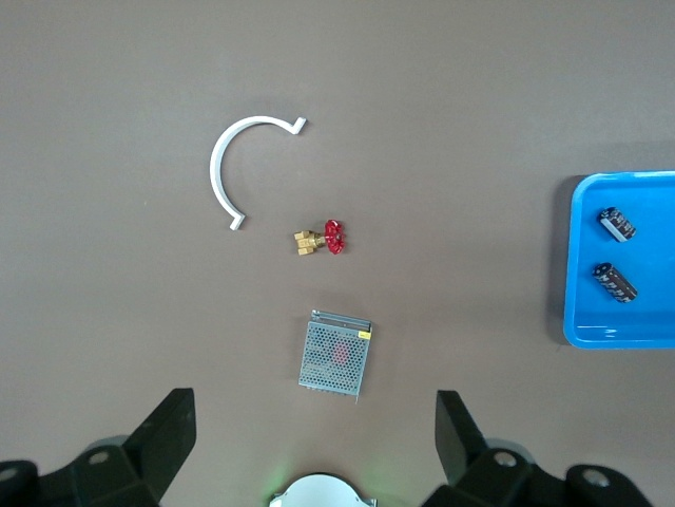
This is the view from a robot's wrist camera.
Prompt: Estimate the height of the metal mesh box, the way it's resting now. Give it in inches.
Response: 1.5 inches

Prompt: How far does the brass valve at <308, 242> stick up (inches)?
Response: 1.9 inches

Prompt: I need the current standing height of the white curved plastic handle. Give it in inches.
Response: 1.0 inches

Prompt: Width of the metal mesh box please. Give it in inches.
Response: 3.8 inches

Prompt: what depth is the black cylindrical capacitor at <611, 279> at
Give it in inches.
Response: 23.6 inches

